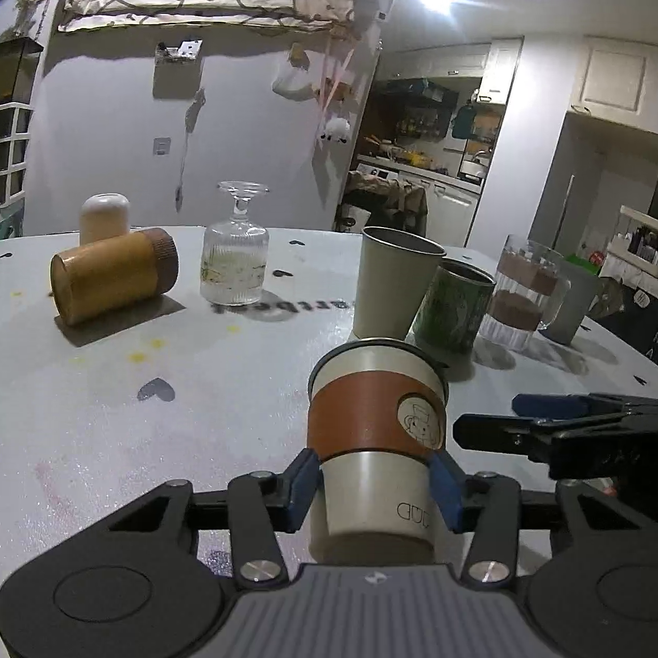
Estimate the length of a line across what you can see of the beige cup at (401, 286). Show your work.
Real span: about 6.3 cm
Edges: (358, 281), (427, 289)
Apparent span = sqrt((427 - 358)^2 + (289 - 281)^2) = 69 px
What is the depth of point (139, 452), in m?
0.19
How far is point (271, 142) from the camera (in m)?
1.07
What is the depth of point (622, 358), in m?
0.55
